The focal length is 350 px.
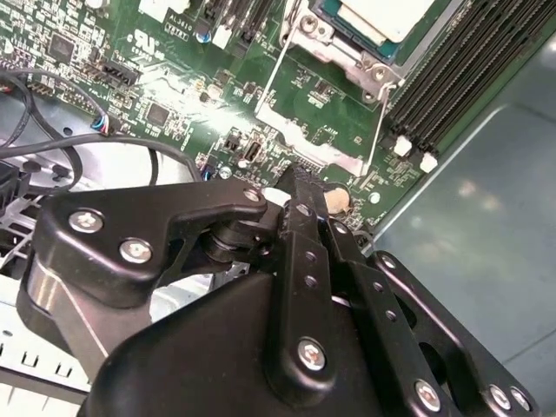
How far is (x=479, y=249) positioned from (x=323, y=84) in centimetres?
11.8

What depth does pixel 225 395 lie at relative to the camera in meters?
0.055

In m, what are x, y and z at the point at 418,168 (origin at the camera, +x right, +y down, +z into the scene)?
(0.092, -0.025, 0.222)

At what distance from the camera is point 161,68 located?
0.189 meters

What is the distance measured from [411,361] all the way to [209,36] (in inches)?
6.56

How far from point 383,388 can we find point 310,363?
1.9 centimetres

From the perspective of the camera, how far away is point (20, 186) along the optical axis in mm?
171

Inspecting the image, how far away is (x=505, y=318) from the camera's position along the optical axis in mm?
137

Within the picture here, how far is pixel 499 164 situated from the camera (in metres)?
0.176

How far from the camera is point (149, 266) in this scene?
2.68 inches

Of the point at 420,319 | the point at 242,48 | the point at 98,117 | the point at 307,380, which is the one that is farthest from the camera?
the point at 98,117

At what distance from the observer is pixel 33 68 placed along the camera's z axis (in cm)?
18.9

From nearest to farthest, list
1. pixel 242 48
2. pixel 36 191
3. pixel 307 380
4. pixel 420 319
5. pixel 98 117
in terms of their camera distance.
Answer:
pixel 307 380, pixel 420 319, pixel 242 48, pixel 98 117, pixel 36 191

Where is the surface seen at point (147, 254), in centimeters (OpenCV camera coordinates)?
(-2.6, 1.0, 7.0)

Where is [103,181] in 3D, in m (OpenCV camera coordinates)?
(-0.122, -0.018, 0.243)

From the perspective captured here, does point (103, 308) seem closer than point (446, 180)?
Yes

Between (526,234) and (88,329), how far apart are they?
16.5cm

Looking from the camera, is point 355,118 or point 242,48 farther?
point 355,118

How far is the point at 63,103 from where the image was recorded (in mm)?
205

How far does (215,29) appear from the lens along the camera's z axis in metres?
0.167

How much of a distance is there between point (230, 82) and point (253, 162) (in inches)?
1.99

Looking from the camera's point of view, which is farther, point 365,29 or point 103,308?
point 365,29

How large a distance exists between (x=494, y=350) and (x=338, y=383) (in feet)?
0.335
